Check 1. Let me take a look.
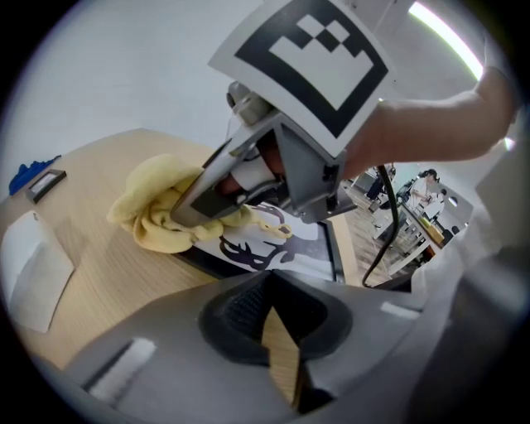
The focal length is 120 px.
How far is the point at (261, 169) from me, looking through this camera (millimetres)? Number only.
93
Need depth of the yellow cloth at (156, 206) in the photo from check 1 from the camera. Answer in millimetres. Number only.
112
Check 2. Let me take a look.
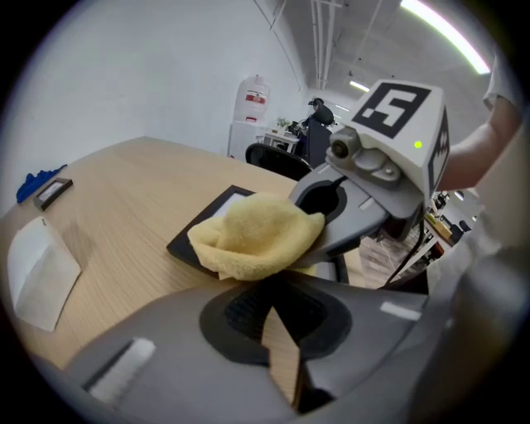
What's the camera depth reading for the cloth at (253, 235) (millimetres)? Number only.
82
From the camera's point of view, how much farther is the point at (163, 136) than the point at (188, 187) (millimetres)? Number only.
369
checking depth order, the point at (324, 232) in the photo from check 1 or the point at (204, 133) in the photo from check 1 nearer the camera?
point at (324, 232) in the photo from check 1
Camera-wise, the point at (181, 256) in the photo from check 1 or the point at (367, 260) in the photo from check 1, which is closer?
point at (181, 256) in the photo from check 1
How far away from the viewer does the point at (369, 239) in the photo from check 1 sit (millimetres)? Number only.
1665
